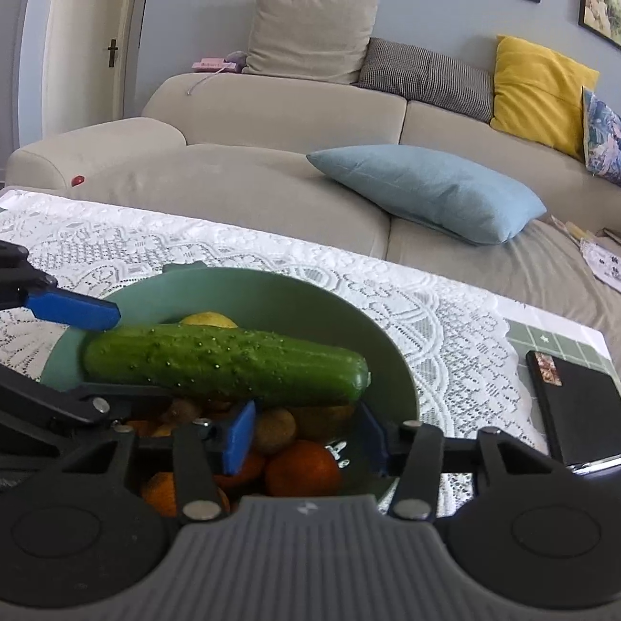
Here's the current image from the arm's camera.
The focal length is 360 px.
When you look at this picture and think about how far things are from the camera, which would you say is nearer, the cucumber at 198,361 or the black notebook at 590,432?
The cucumber
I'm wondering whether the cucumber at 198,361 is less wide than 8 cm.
Yes
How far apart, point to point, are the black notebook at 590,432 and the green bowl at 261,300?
32.5 cm
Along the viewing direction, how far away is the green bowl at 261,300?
24.9 cm
